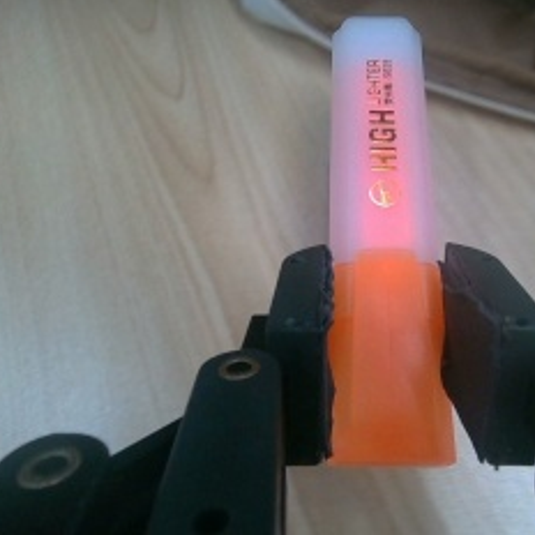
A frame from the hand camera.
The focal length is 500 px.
width across the orange highlighter (centimetres): 1.9
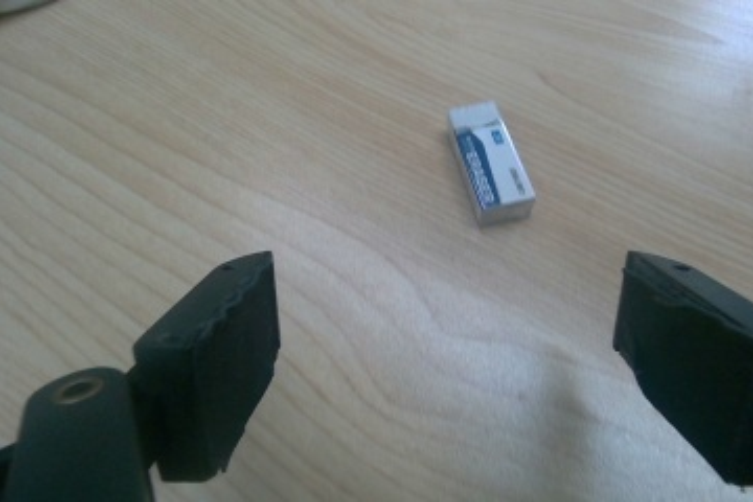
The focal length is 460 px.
width across the small eraser (centimetres): 1.9
